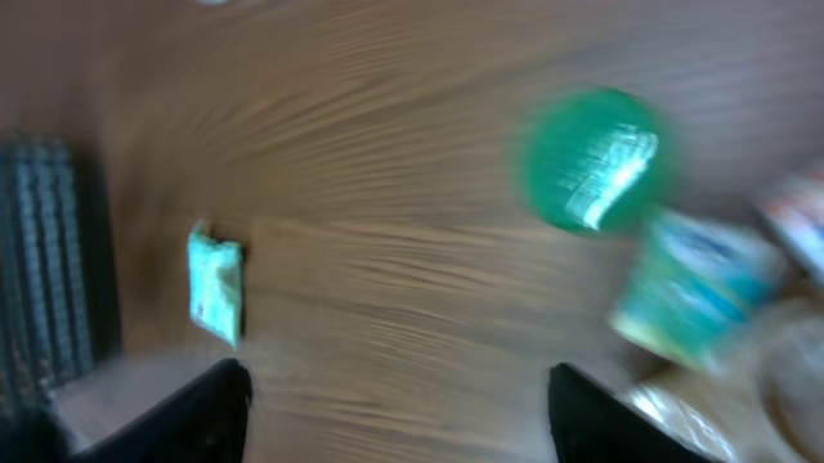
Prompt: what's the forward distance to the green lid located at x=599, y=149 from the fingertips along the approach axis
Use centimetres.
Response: That'd be 10.5 cm.

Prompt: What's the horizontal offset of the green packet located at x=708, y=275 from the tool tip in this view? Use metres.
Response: Looks like 0.151 m right.

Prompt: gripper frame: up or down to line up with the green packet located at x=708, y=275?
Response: Move the gripper down.

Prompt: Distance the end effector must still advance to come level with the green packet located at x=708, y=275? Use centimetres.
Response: It's 11.0 cm.

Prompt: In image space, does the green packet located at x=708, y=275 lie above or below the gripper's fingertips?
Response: The green packet located at x=708, y=275 appears above the gripper's fingertips in the 2D image.

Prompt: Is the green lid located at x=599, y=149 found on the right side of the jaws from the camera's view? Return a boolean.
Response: true

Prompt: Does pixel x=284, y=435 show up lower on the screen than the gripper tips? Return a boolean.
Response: True.

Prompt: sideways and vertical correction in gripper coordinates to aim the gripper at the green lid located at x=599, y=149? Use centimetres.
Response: It's 8.1 cm right and 2.8 cm up.

